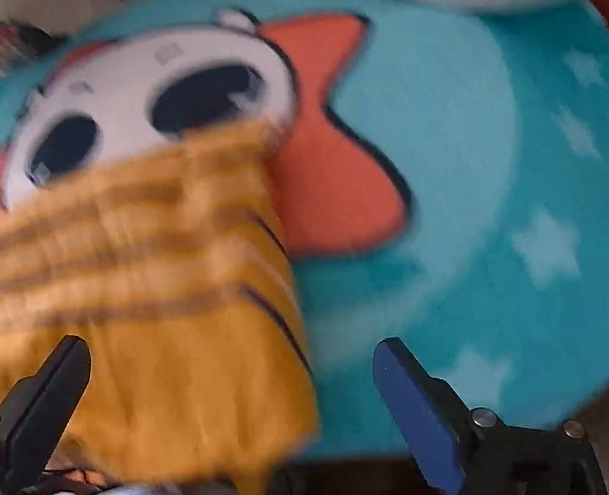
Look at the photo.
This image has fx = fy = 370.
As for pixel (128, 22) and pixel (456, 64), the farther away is pixel (128, 22).
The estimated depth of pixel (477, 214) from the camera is 24.1 cm.
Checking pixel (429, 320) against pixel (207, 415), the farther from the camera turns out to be pixel (429, 320).
